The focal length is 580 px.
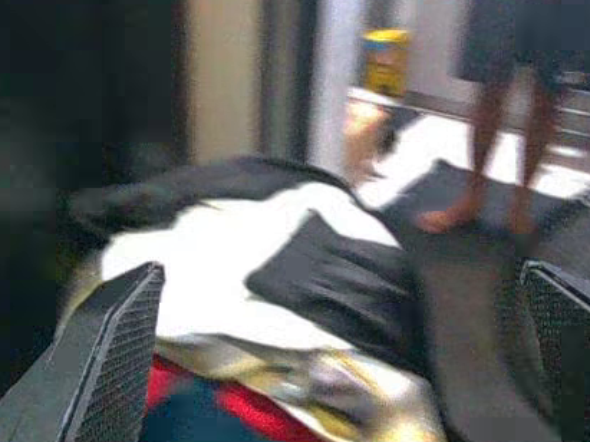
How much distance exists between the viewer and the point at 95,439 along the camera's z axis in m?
0.077

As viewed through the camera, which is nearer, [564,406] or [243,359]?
[564,406]

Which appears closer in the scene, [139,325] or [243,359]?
[139,325]

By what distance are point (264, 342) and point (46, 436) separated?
1.149 feet

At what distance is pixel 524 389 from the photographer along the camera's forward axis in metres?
0.702

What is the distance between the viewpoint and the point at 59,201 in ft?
1.916

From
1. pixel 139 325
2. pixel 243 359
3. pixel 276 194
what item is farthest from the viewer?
pixel 276 194

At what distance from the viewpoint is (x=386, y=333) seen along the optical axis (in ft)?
1.505

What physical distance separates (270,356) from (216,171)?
228 millimetres

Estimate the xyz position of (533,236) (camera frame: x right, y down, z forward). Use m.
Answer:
(0.281, 0.018, 0.691)

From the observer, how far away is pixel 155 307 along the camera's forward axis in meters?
0.107

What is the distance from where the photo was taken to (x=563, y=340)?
3.86 inches

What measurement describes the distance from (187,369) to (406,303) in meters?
0.192

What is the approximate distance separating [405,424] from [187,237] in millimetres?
246

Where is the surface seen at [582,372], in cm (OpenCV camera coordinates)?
(4.5, 2.4, 9.2)

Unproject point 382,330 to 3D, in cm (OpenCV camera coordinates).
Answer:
(6.7, 8.6, 45.7)

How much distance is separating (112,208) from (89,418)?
508mm

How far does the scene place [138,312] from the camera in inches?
3.74

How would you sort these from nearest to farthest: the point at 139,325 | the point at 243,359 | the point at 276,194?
the point at 139,325
the point at 243,359
the point at 276,194

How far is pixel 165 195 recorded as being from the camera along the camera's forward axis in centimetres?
55.0

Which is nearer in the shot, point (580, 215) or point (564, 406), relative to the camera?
point (564, 406)

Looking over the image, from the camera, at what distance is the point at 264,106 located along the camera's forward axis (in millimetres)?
1290
